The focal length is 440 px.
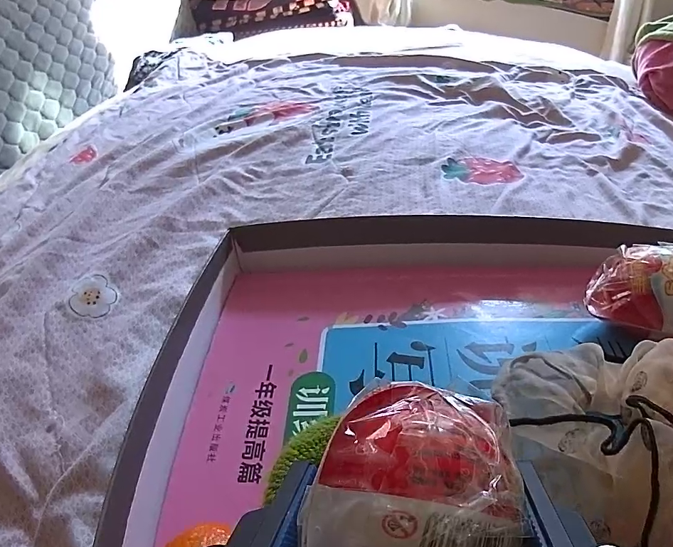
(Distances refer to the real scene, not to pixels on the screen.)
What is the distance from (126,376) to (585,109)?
2.117 feet

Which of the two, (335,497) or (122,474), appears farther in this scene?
(122,474)

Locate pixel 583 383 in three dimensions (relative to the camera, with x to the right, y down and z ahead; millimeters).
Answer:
(77, 32, 118)

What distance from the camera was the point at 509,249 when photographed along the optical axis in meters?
0.246

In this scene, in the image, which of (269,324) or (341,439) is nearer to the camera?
(341,439)

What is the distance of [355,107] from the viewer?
502 millimetres

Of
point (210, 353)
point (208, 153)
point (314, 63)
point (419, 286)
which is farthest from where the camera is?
point (314, 63)

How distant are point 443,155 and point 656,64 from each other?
27.64 inches

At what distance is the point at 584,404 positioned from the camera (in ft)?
0.375

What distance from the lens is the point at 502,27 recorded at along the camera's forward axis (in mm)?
2303

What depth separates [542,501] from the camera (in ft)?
0.258

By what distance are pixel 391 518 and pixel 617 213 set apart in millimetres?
339

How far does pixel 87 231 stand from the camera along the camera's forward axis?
1.037 feet

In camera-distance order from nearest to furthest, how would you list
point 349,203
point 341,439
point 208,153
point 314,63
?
1. point 341,439
2. point 349,203
3. point 208,153
4. point 314,63

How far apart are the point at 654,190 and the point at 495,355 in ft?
0.998

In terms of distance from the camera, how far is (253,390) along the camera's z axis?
0.625ft

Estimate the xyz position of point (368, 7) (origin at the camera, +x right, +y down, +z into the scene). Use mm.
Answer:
(98, -1479, 2105)

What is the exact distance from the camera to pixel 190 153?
1.386ft

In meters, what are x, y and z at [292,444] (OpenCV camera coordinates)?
(-0.016, 0.057, 0.139)

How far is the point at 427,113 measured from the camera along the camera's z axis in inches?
19.36

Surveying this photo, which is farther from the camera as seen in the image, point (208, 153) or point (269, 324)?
point (208, 153)

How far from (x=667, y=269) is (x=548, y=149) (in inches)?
11.60

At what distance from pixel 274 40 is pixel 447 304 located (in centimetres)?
119.2
